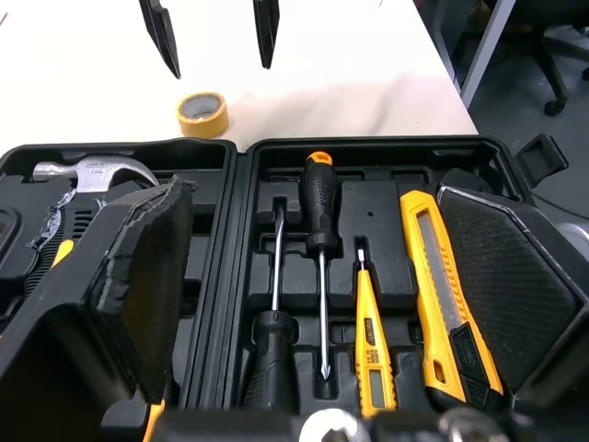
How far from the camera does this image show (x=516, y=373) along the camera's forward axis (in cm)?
6.7

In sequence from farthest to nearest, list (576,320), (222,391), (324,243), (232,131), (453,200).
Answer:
1. (232,131)
2. (324,243)
3. (222,391)
4. (453,200)
5. (576,320)

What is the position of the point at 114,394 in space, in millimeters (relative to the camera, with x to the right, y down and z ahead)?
(-33, 32, 64)

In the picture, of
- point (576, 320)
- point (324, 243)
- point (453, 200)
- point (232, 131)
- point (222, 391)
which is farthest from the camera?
point (232, 131)

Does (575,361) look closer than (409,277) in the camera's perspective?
Yes

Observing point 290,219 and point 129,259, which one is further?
point 290,219

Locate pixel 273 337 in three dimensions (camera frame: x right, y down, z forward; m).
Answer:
(-0.011, 0.064, 0.195)

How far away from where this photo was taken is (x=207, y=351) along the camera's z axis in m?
0.191

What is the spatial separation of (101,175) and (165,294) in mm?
235

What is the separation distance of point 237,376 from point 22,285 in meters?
0.155

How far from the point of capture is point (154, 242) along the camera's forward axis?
6.8cm

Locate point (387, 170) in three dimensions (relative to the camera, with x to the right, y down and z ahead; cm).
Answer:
(7.2, -3.7, 27.7)

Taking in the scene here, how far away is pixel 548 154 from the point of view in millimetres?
238

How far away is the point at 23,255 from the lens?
0.237 m

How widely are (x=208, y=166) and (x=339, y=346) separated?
0.550ft

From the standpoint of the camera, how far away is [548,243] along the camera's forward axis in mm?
63

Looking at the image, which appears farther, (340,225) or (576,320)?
(340,225)

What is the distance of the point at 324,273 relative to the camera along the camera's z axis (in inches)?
8.68

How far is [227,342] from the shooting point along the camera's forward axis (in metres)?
0.192

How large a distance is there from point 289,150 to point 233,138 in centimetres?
8.6

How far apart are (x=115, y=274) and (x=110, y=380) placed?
0.067ft

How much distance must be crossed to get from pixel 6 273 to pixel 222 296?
14.5 cm

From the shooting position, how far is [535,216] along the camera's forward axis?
6.9cm
